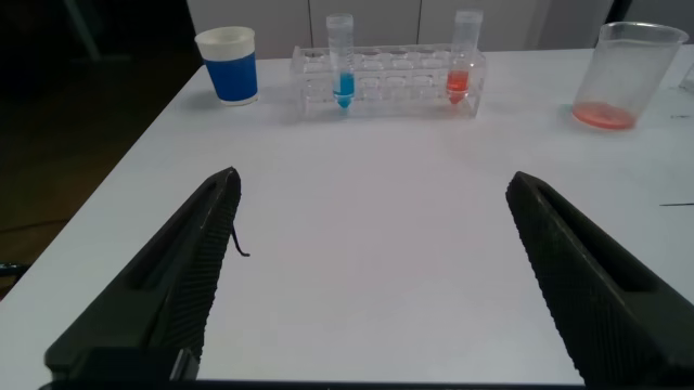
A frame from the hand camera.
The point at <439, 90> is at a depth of 0.45 m.
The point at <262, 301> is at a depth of 0.26 m.
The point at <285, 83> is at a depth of 0.56 m.
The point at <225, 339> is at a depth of 0.24 m.
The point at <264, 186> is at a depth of 0.36 m.
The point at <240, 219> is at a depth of 0.33 m.
